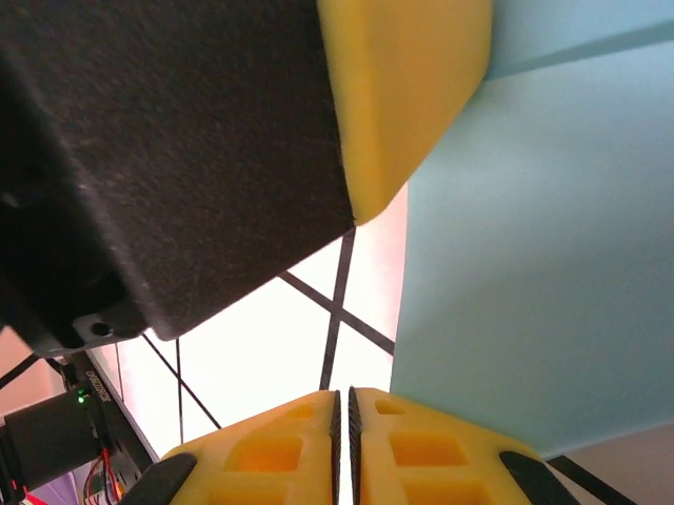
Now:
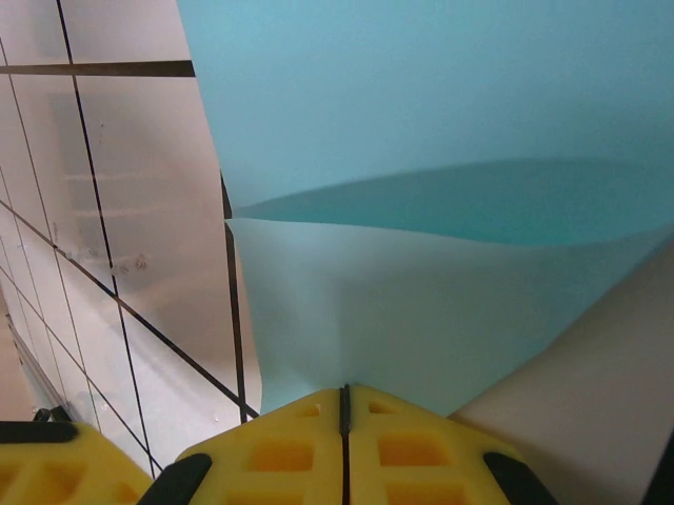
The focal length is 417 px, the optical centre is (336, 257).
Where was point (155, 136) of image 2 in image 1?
out of view
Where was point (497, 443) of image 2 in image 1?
on the gripper
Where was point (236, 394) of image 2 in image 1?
[330, 297]
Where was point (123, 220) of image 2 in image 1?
hidden
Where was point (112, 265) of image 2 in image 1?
hidden
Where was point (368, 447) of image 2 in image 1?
on the gripper
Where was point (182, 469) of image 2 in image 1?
on the gripper
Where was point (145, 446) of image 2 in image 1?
[176, 369]
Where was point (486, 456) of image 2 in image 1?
on the gripper
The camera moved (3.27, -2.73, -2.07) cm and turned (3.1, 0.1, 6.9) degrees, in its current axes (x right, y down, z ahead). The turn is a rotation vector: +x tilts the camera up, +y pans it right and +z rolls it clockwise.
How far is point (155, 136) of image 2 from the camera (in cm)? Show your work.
Match in image 1: out of view, so can't triangulate
Depth ≈ 12.6 cm
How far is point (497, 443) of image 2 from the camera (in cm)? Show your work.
Match in image 1: it moves with the camera, so can't triangulate
Depth ≈ 6.6 cm
